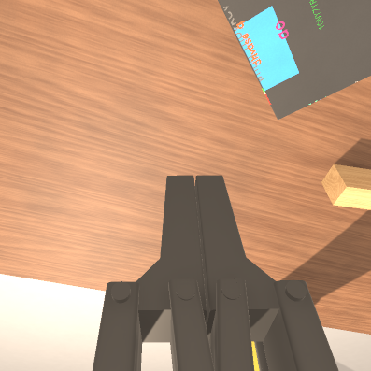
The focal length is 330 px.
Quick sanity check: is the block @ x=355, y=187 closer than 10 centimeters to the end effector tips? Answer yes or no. no
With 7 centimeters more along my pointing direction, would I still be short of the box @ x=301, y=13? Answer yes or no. yes
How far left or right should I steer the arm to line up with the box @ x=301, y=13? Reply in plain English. That's 6.3 centimeters right.
